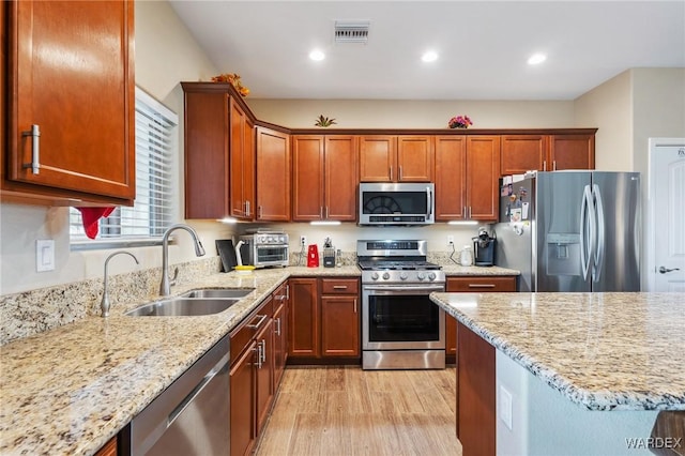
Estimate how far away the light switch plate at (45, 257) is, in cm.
127.0
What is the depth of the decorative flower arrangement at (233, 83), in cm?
263.6
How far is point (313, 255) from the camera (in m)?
3.732
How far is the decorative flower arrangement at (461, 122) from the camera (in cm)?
363.3
